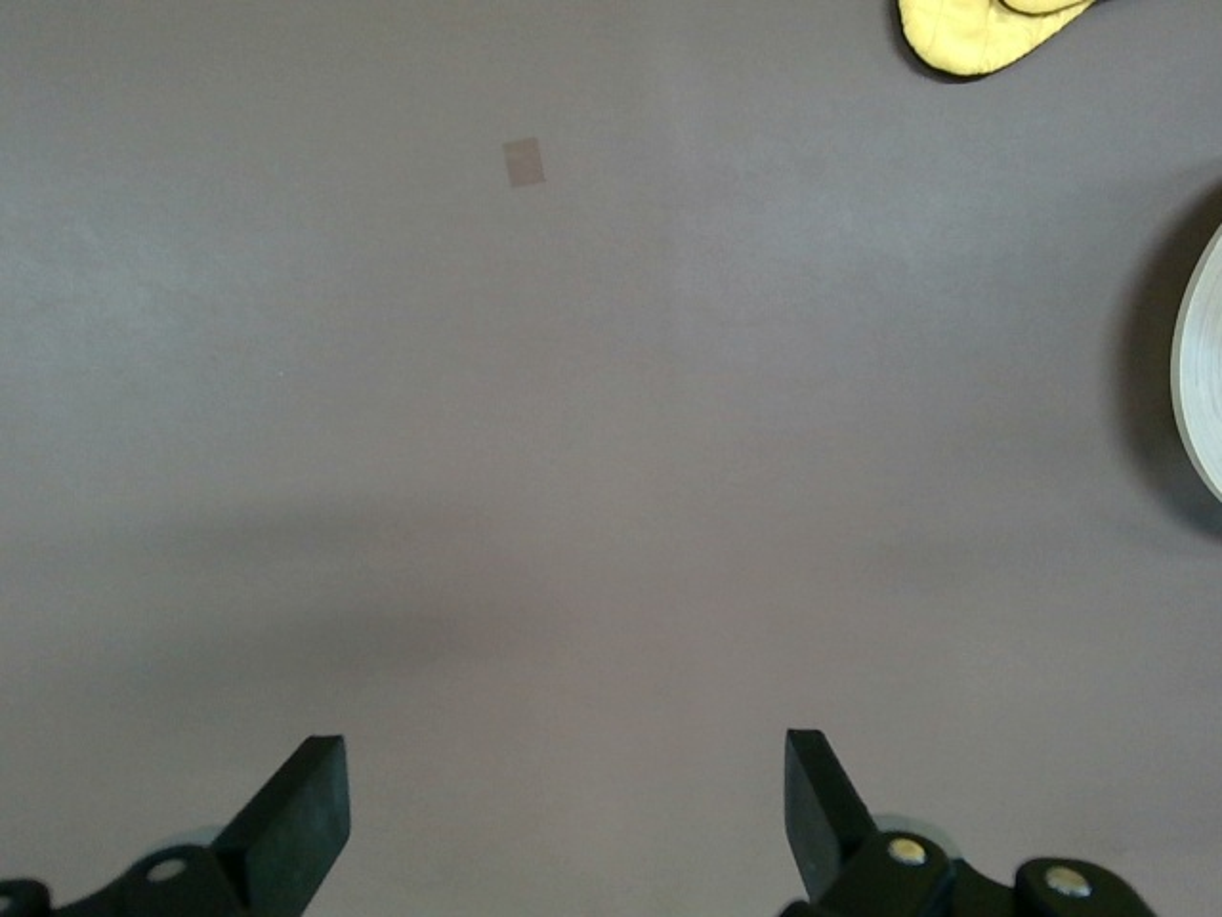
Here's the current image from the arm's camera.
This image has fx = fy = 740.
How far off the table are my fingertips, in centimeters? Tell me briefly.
I'd estimate 37.6 cm.
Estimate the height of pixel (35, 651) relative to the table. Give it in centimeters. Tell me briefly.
It's 0.0 cm up.
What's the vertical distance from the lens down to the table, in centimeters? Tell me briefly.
The camera is at 52.9 cm.
